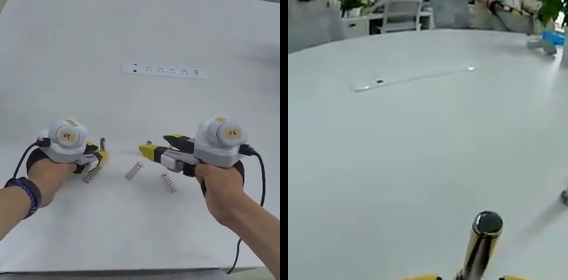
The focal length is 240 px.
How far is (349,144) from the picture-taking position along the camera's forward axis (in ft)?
0.756

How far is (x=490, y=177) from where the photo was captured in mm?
189

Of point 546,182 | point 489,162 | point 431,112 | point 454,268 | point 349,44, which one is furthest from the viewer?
point 349,44

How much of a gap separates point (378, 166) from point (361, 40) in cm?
74.3

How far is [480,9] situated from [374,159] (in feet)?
4.771

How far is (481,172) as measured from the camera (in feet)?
0.641

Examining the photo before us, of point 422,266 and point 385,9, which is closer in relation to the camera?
point 422,266

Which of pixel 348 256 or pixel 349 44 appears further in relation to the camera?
pixel 349 44

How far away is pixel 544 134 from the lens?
9.95 inches

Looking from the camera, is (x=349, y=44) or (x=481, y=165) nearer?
(x=481, y=165)

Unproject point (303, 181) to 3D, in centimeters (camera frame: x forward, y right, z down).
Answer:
(18.6, -11.2, 3.2)

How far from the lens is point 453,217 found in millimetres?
155

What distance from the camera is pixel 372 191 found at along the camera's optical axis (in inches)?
6.95

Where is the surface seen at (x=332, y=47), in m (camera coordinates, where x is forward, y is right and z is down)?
(0.721, -0.338, -0.319)

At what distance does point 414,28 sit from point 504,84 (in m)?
2.721

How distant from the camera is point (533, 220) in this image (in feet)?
0.491

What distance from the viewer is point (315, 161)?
208mm

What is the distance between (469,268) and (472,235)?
0.024 meters

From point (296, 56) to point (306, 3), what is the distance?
155.0cm

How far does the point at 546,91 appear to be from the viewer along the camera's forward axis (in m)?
0.380

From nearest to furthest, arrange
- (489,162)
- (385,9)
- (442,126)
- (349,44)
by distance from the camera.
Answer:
(489,162) < (442,126) < (349,44) < (385,9)

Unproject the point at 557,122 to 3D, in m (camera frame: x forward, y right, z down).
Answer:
(0.281, 0.171, -0.028)

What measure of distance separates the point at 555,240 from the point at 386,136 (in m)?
0.183
